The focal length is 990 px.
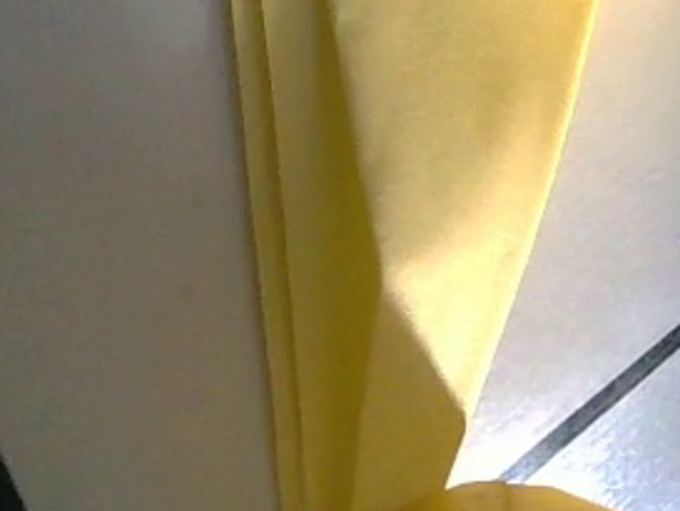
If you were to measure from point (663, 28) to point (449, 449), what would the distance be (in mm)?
45

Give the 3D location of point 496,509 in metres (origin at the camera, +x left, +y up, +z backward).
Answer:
(-0.014, -0.022, -0.085)

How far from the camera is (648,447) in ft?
0.403

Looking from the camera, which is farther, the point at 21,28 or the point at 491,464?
the point at 491,464

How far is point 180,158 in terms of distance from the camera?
0.208ft

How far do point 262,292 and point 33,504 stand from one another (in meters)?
0.020

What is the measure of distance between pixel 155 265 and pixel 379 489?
0.108ft

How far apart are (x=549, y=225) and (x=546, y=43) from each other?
1.9cm

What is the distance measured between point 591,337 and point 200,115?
0.056 meters

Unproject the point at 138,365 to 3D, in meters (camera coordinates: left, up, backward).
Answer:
(0.013, -0.007, -0.068)

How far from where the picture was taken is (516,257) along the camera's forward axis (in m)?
0.088

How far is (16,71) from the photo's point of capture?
5.5 cm

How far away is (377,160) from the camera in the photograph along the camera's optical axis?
7.3cm

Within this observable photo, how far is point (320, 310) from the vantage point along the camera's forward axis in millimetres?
75

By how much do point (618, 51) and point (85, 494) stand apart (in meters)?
0.057

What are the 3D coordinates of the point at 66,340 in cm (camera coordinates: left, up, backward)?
(1.7, -0.5, -6.4)

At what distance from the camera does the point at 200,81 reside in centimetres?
6.2

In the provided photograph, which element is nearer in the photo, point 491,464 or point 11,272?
point 11,272

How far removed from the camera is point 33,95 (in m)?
0.056

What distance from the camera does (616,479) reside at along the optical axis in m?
0.120
